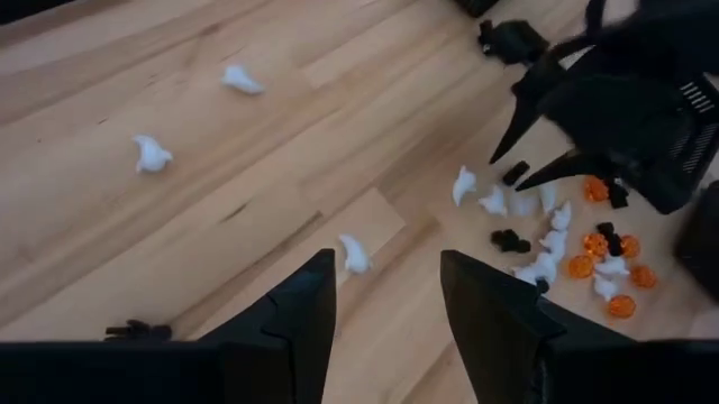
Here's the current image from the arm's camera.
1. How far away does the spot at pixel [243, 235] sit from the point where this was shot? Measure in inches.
10 inches
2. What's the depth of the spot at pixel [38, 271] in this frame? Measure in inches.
9 inches
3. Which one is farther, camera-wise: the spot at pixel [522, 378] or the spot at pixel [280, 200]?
The spot at pixel [280, 200]
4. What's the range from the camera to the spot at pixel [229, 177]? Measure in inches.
11 inches
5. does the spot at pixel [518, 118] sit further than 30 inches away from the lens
No
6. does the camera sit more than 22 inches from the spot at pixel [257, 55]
No
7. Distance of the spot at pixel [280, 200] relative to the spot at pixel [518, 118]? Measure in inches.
8 inches
